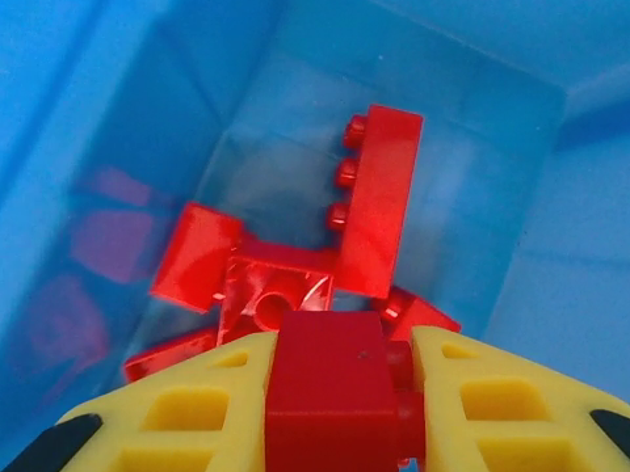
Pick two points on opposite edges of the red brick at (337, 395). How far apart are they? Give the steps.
Actual span ≈ 1.7 cm
Opposite edges: (267, 395), (395, 395)
Span in the image = 395 - 267 = 128 px
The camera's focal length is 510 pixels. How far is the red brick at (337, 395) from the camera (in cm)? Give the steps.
Distance = focal length · actual span / span in the image = 510 · 1.7 / 128 = 6.8 cm
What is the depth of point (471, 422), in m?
0.06
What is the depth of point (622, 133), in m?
0.18
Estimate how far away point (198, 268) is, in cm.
16.8
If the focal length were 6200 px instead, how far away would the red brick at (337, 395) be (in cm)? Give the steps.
Distance = focal length · actual span / span in the image = 6200 · 1.7 / 128 = 82.3 cm
